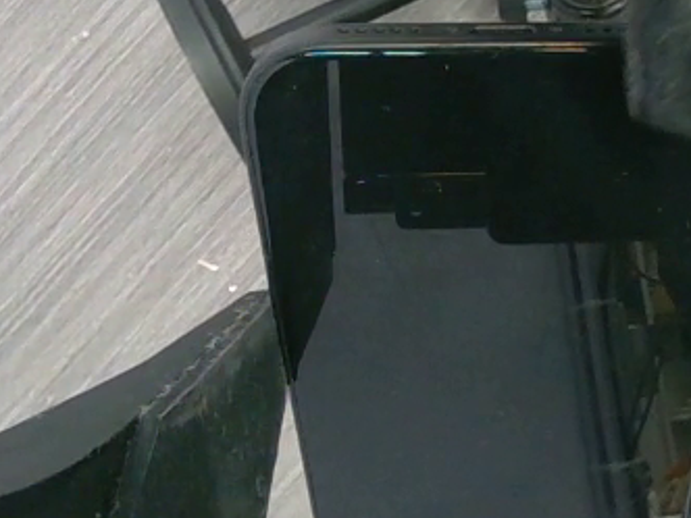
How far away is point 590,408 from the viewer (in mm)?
144

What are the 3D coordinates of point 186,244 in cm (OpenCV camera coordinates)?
(-7.6, -0.8, 46.5)

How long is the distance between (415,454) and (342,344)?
2.6cm

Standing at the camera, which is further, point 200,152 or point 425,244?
point 200,152

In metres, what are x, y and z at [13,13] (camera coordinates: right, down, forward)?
(-0.175, -0.133, 0.514)

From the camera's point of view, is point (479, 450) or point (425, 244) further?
point (479, 450)

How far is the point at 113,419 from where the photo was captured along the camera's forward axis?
0.320 ft

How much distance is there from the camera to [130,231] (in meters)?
0.475

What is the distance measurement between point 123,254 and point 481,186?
0.374 metres

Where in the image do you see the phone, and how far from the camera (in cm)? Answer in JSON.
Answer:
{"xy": [463, 491], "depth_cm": 15.8}

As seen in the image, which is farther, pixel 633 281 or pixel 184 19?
pixel 184 19

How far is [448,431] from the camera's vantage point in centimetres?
15.0

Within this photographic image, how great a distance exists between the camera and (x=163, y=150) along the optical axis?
0.476m

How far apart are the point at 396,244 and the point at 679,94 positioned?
51 mm

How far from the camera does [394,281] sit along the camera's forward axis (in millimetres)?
134

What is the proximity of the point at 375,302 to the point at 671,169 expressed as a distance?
0.048 meters

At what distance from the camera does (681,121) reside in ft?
0.308

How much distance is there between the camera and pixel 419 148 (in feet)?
0.398
